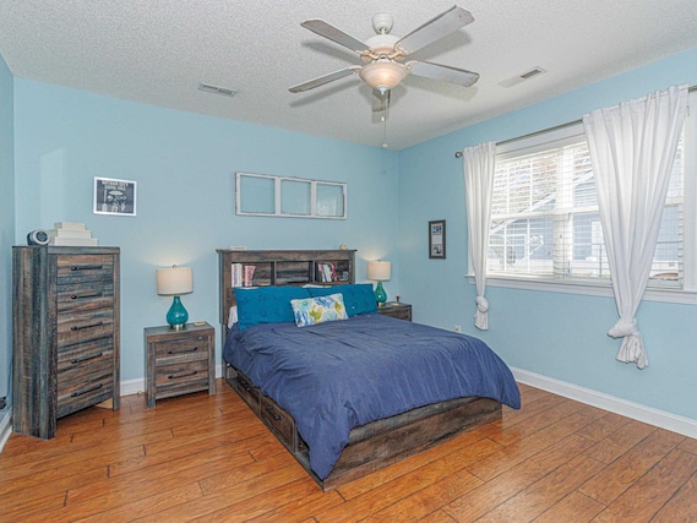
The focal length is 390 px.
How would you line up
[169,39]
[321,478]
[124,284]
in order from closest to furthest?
1. [321,478]
2. [169,39]
3. [124,284]

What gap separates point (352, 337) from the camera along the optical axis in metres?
3.15

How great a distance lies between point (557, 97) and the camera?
3.54 m

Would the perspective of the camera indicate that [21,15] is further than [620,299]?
No

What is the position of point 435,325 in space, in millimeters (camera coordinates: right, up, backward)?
(1080, -789, -4862)

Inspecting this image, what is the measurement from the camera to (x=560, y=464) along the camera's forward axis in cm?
241

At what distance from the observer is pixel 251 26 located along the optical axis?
2470 millimetres

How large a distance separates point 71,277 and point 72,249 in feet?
0.69

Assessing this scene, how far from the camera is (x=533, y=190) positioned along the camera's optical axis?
3805 mm

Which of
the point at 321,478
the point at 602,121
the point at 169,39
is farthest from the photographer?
the point at 602,121

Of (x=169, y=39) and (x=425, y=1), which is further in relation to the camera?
(x=169, y=39)

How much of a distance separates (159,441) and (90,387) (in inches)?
33.2

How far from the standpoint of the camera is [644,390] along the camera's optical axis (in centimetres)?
299

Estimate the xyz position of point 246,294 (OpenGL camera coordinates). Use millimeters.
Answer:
(-962, -313, -3753)

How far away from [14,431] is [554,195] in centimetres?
475

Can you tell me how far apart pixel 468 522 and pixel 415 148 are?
424cm

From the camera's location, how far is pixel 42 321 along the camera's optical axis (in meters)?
2.78

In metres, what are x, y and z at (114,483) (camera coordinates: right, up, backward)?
(-1.33, -1.26, -2.27)

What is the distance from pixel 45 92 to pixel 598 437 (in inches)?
200

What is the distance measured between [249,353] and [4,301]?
1.73m

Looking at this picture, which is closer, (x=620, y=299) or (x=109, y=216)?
(x=620, y=299)

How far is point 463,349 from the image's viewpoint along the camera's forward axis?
2.86m

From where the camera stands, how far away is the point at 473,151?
425 centimetres
